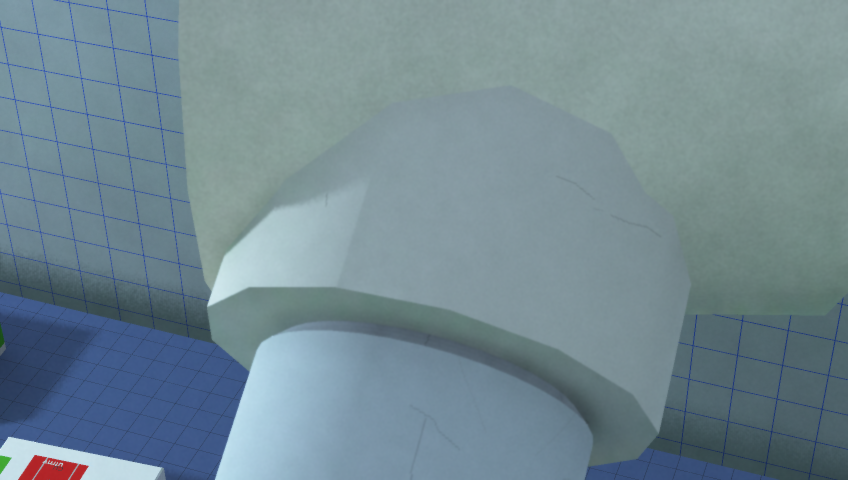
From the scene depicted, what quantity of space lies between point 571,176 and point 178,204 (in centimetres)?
95.2

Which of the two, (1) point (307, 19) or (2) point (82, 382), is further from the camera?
(2) point (82, 382)

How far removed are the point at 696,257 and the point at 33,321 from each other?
0.748 metres

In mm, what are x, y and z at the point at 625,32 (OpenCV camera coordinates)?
(31, -32, 243)

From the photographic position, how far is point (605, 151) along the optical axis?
246mm

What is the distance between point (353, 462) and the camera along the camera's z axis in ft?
0.764

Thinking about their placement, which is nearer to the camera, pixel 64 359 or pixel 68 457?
pixel 68 457

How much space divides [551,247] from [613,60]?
0.101 feet

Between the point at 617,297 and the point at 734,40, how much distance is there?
43 mm

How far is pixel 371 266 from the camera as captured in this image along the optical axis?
235mm

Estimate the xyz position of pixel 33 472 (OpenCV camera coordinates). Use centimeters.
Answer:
(-20.1, 12.0, 81.2)

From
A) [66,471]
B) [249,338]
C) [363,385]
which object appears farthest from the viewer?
[66,471]

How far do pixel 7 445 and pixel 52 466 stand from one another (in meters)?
0.031

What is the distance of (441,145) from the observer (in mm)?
242

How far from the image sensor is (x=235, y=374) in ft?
2.998

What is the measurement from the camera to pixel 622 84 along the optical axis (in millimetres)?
245

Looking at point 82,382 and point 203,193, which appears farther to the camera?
point 82,382

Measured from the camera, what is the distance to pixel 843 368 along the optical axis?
3.425 ft

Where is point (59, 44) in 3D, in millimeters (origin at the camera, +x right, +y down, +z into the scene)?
(-259, -139, 1124)

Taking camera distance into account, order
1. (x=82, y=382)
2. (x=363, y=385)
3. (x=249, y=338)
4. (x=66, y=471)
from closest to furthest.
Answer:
(x=363, y=385), (x=249, y=338), (x=66, y=471), (x=82, y=382)

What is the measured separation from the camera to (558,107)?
0.246 m

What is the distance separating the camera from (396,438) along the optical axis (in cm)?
23.4

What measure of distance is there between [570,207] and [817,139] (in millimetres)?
41
